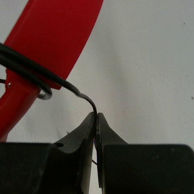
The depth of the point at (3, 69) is 0.339 meters.
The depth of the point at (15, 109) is 0.090 meters.
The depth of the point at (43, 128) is 0.324 meters.
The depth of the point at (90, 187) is 0.084 meters.
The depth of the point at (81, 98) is 0.346 meters.
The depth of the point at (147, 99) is 0.364 meters.
